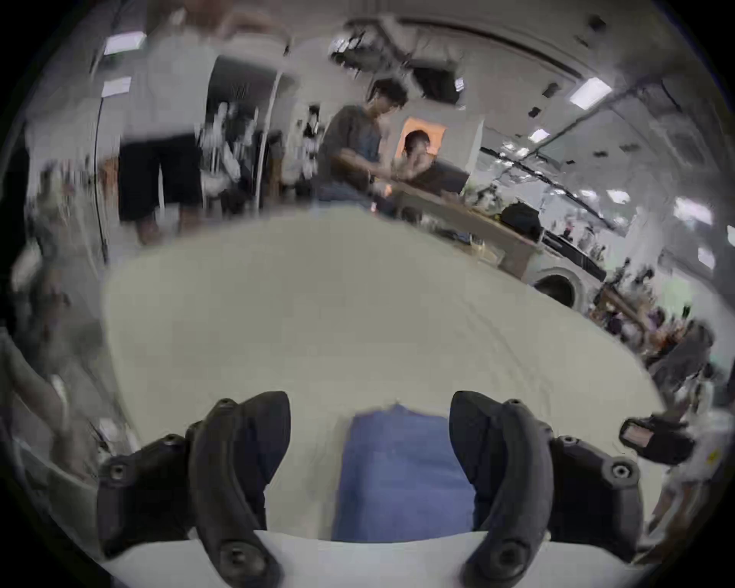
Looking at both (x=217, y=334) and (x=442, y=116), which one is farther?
(x=442, y=116)

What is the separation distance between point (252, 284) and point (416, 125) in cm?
641.4

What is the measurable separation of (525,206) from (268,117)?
1.53 m

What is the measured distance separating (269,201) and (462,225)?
9.519 ft

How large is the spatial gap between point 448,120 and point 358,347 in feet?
21.20

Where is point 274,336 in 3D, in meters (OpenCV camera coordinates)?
(-0.124, 0.055, 0.269)

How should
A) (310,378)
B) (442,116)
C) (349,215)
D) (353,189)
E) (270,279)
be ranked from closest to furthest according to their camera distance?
1. (310,378)
2. (270,279)
3. (349,215)
4. (353,189)
5. (442,116)

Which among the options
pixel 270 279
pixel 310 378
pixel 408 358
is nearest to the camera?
pixel 310 378

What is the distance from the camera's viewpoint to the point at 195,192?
801 mm

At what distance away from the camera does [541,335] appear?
46.3 cm

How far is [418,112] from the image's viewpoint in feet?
14.42

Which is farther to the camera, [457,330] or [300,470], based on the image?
[457,330]

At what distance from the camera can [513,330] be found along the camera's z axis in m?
0.45

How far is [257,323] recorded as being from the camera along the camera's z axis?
277mm

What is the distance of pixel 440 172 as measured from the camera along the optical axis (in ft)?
3.72

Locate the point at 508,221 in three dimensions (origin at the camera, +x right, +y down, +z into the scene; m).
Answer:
(0.822, -0.430, 1.057)

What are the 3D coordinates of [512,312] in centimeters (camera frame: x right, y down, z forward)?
(41.1, 5.1, 53.0)

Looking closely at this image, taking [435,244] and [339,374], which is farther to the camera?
[435,244]

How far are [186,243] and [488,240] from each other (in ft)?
4.62

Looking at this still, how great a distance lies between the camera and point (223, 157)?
5.875 ft

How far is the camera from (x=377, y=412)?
21.5cm

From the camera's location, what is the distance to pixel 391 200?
1.36 metres

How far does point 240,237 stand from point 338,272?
0.27 meters
